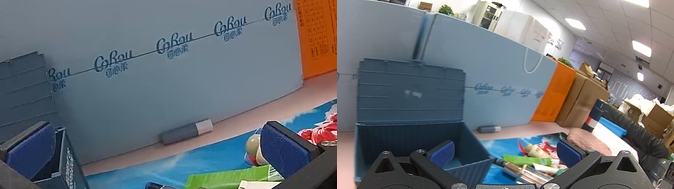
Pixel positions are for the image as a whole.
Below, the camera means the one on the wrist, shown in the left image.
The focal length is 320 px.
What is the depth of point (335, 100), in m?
0.427
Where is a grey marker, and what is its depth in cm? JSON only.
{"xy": [187, 132], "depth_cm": 44.9}
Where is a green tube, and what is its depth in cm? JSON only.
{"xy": [227, 180], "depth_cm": 30.4}
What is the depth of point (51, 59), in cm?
40.6
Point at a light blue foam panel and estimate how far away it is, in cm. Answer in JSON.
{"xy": [125, 30], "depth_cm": 42.1}
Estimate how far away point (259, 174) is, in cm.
29.2
